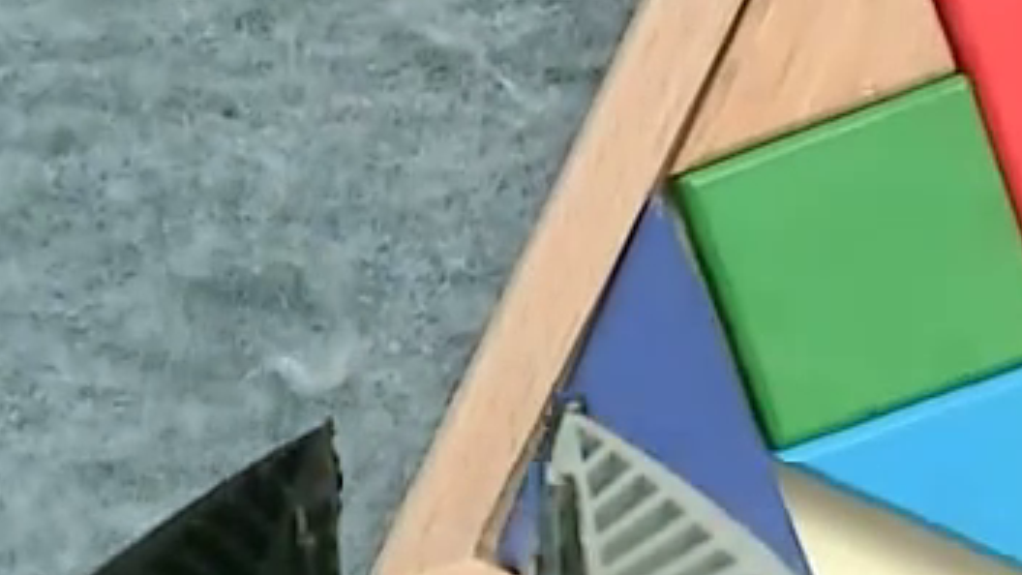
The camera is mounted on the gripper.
**The green square at (x=860, y=248): how wide? Reply in plain English.**
A grasp on the green square at (x=860, y=248) requires a jaw opening of about 3.5 centimetres.

**Find the depth of the light blue triangle at (x=982, y=463). Reply in plain English.**
The light blue triangle at (x=982, y=463) sits 15.5 centimetres from the camera.

**Work out how far the grey felt at (x=53, y=7) is from the camera's viewpoint. Reply in plain English.**
The camera is separated from the grey felt at (x=53, y=7) by 16.3 centimetres.

**Between the grey felt at (x=53, y=7) and the green square at (x=860, y=248), what's the distance? Reply in plain English.**
The grey felt at (x=53, y=7) and the green square at (x=860, y=248) are 10.2 centimetres apart.

